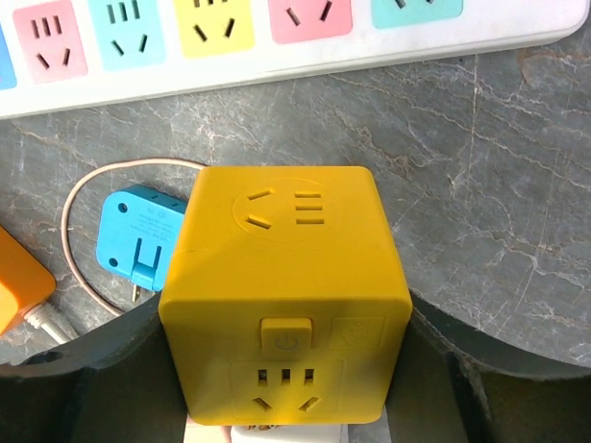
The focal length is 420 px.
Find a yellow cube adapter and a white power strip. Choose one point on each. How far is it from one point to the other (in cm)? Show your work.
Yellow cube adapter: at (286, 307), depth ≈ 9.3 cm
White power strip: at (35, 57), depth ≈ 20.0 cm
Difference across the image ≈ 16.0 cm
Depth difference = 20.0 - 9.3 = 10.7 cm
Distance = √(difference across the image² + depth difference²) = √(16.0² + 10.7²) = 19.2 cm
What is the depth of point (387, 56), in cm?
17.4
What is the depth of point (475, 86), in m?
0.192
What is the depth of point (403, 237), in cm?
22.1
